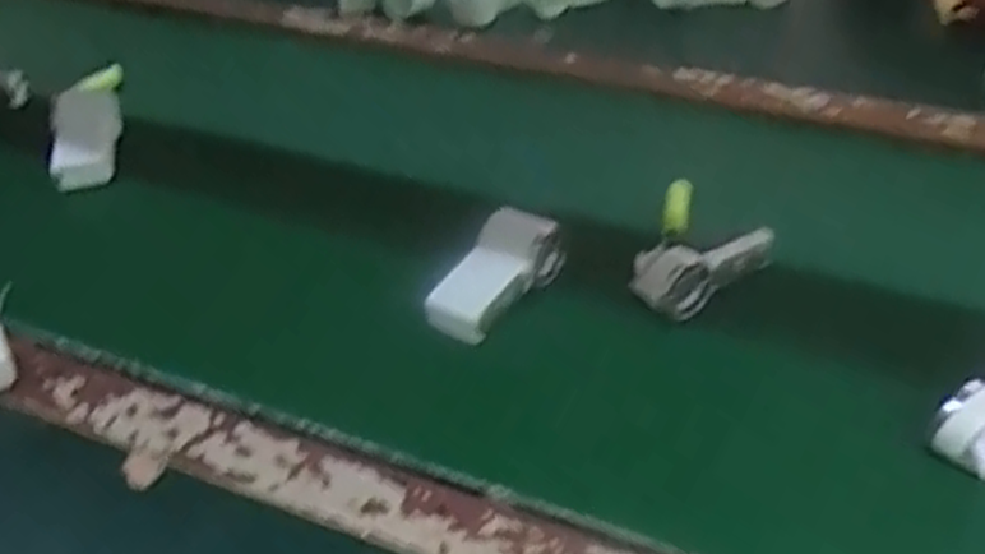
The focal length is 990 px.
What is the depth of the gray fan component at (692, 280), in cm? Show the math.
Edges: (628, 283), (767, 262)
Actual size ≈ 8.8 cm
Size in pixels = √((767 − 628)² + (283 − 262)²) = 141 px
Distance = focal length × actual size / size in pixels = 990 × 8.8 / 141 = 61.8 cm
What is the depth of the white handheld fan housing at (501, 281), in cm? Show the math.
Edges: (547, 218), (452, 338)
Actual size ≈ 9.5 cm
Size in pixels = √((547 − 452)² + (338 − 218)²) = 153 px
Distance = focal length × actual size / size in pixels = 990 × 9.5 / 153 = 61.5 cm
